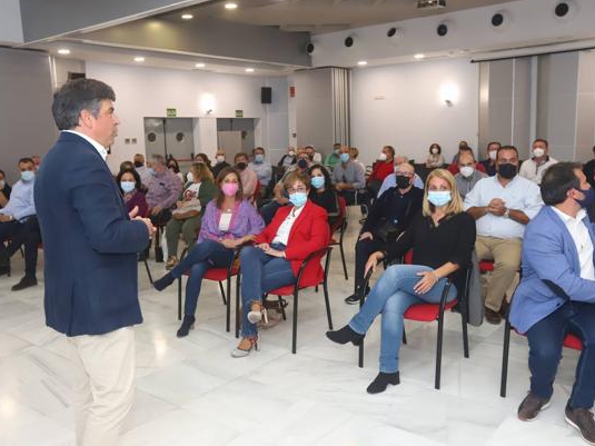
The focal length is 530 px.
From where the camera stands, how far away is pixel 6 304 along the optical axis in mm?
5138

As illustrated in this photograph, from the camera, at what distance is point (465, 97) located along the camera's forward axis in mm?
11133

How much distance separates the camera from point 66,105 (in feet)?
6.26

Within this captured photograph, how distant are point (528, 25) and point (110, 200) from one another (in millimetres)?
9138

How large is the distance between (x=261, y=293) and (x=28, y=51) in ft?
23.2

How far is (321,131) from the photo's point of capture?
39.9 ft

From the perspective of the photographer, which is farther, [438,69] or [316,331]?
[438,69]

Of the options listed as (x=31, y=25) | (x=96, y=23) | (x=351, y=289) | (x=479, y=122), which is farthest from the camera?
(x=479, y=122)

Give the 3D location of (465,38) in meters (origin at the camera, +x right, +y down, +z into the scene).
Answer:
(3.10, -3.41, 9.73)

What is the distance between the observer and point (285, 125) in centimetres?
1432

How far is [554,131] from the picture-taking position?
9870 mm

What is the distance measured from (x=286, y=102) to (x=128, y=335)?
12.7 metres

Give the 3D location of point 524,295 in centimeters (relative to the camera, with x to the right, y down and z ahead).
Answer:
(123, 39, 286)

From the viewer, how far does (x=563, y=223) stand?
2.81m

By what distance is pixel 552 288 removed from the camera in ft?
9.01

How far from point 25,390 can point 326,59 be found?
9823 millimetres

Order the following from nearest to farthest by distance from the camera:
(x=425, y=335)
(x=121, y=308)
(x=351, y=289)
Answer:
1. (x=121, y=308)
2. (x=425, y=335)
3. (x=351, y=289)

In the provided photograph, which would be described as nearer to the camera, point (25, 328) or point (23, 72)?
point (25, 328)

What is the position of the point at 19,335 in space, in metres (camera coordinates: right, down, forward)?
(-2.28, 0.92, 4.28)

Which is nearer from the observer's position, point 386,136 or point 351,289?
point 351,289

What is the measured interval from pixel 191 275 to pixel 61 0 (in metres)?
5.12

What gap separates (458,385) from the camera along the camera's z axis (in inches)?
127

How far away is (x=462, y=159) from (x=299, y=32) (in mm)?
7183
